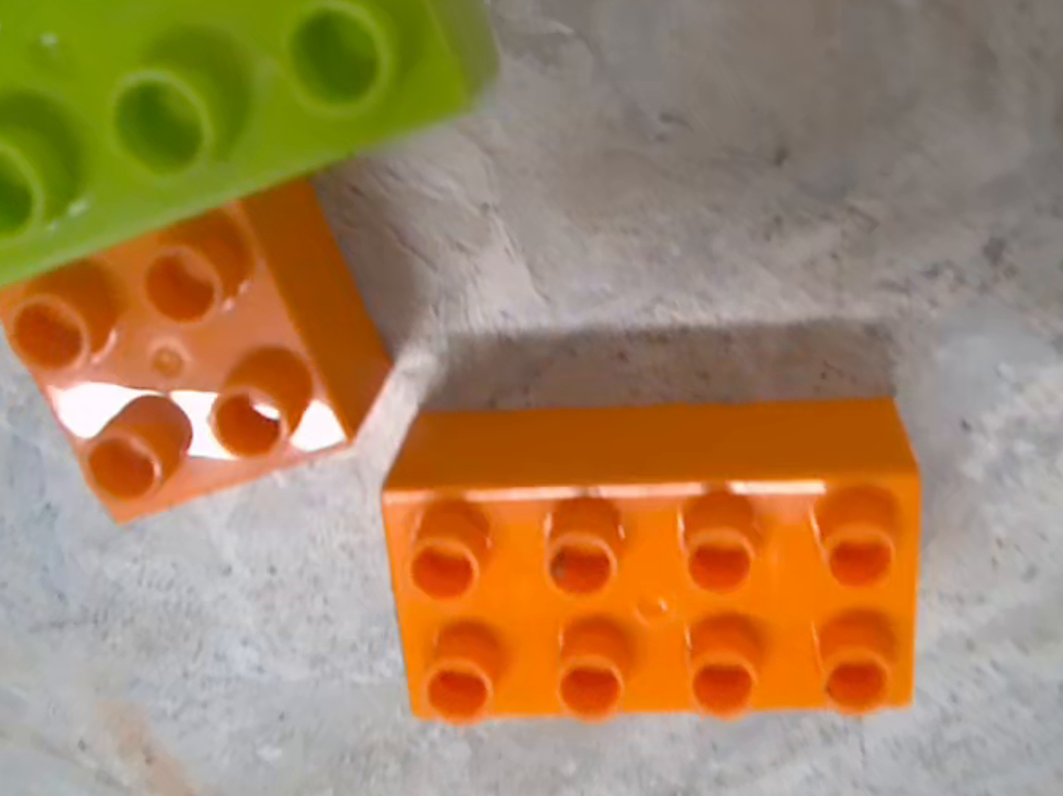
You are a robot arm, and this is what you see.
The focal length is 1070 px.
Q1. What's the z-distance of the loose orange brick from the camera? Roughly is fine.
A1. 5 inches.

